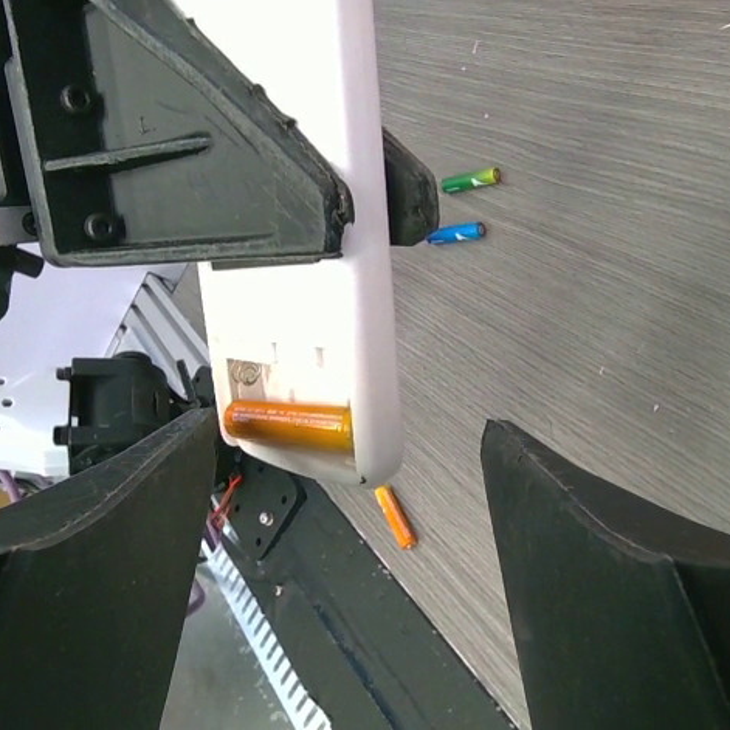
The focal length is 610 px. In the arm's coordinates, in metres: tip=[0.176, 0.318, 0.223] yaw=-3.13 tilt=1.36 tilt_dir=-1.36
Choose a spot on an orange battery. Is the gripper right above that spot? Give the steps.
Orange battery: at (279, 423)
Going straight down, the gripper lands at: (347, 430)
Offset right in the picture: about -0.004 m
Offset up in the picture: about -0.001 m
Picture right, in the arm's axes = (cos(yaw), sin(yaw)) = (cos(-3.13), sin(-3.13)) = (-1.000, -0.012)
Picture up, in the arm's axes = (-sin(yaw), cos(yaw)) = (0.012, -1.000)
Move = offset right * picture right + offset up * picture up = -0.004 * (-1.000, -0.012) + (-0.001) * (0.012, -1.000) = (0.004, 0.001) m
Goal = tip + move = (0.176, 0.318) + (0.004, 0.001) = (0.180, 0.319) m
Distance to move = sqrt(0.004^2 + 0.001^2) = 0.004 m
Lined up (within 0.02 m)? 0.004 < 0.02, so yes
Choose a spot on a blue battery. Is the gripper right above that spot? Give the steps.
Blue battery: at (461, 233)
Going straight down, the gripper lands at: (347, 430)
Offset right in the picture: about -0.080 m (as if seen from straight overhead; perspective puts the point's pixel right of the landing spot)
Offset up in the picture: about 0.191 m
Picture right, in the arm's axes = (cos(yaw), sin(yaw)) = (cos(-3.13), sin(-3.13)) = (-1.000, -0.012)
Picture up, in the arm's axes = (-sin(yaw), cos(yaw)) = (0.012, -1.000)
Move = offset right * picture right + offset up * picture up = -0.080 * (-1.000, -0.012) + 0.191 * (0.012, -1.000) = (0.082, -0.190) m
Goal = tip + move = (0.176, 0.318) + (0.082, -0.190) = (0.258, 0.128) m
Distance to move = sqrt(0.082^2 + (-0.190)^2) = 0.207 m
Lined up (within 0.02 m)? 0.207 >= 0.02, so no
